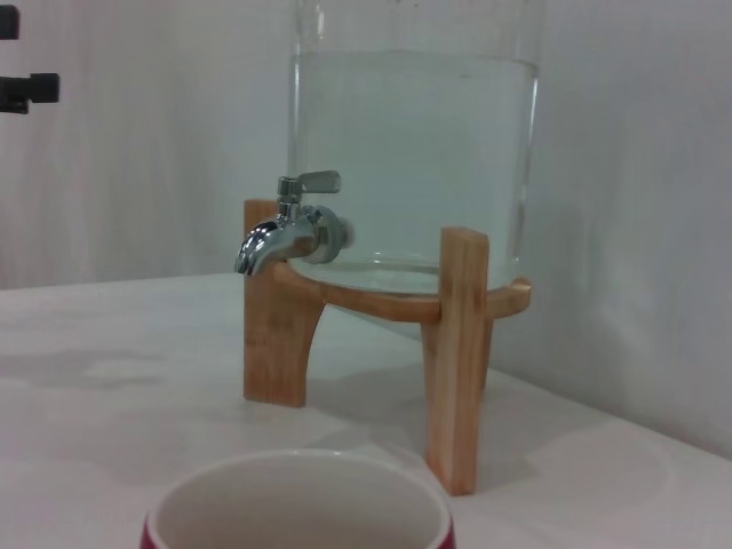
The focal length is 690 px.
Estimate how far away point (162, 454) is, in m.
0.409
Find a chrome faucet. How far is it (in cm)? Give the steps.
Position in the image: (285, 229)
Edge pixels: (280, 179), (293, 257)
Size in pixels = √((293 − 280)² + (257 − 179)²) = 79 px
Real size ≈ 4.3 cm
Distance from the camera = focal length × real size ÷ size in pixels = 690 × 4.3 ÷ 79 = 37.6 cm
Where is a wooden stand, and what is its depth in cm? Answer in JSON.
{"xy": [456, 343], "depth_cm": 36.5}
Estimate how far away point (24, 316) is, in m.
0.673
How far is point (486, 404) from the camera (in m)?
0.520
